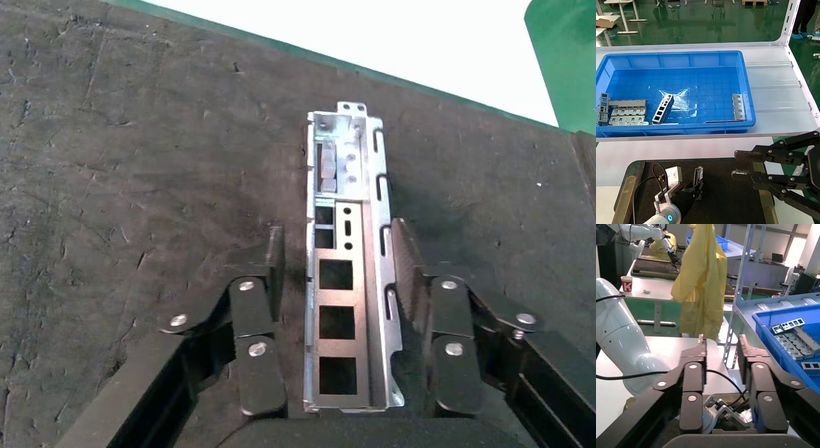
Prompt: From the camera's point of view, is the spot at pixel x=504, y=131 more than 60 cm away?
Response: no

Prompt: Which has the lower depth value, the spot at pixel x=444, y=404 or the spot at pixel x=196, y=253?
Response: The spot at pixel x=444, y=404 is nearer the lens.

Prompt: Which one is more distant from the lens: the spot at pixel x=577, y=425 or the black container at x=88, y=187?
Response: The black container at x=88, y=187 is further.

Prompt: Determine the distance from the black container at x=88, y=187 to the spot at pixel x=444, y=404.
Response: ~15.9 cm

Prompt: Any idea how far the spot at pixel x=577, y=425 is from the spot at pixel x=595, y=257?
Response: approx 23.4 cm

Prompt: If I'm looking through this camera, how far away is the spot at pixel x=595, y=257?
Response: Its depth is about 26.4 cm.

